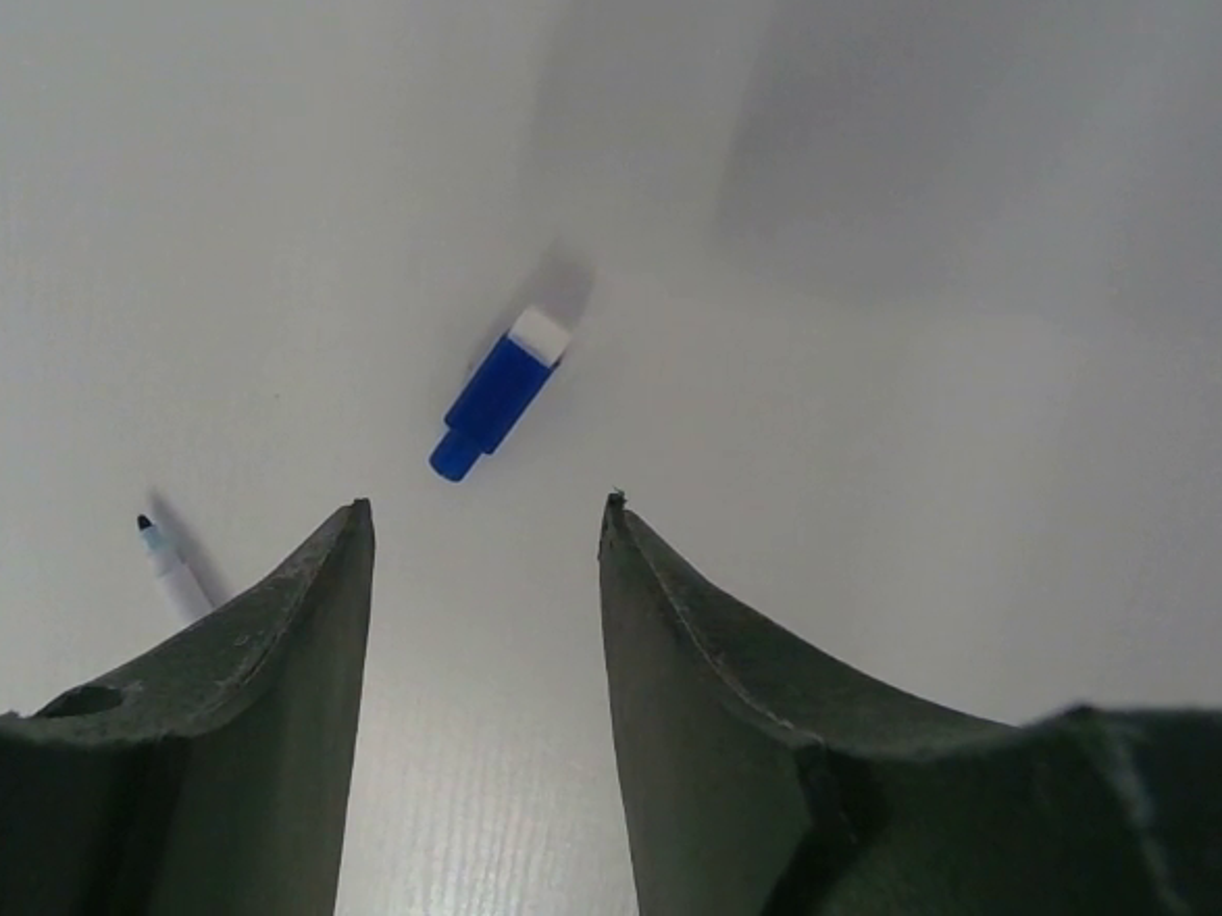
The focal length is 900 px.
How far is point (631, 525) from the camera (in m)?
0.130
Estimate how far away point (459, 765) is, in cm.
22.0
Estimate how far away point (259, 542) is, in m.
0.220
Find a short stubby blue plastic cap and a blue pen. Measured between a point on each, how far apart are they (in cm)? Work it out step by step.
Short stubby blue plastic cap: at (454, 456), depth ≈ 19.3 cm
Blue pen: at (511, 375), depth ≈ 18.6 cm
Offset across the image ≈ 2.1 cm
Depth offset = 19.3 - 18.6 = 0.7 cm
Straight-line distance = sqrt(offset across the image^2 + depth offset^2) = sqrt(2.1^2 + 0.7^2) = 2.2 cm
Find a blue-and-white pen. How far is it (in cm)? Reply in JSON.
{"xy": [180, 583], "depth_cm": 22.6}
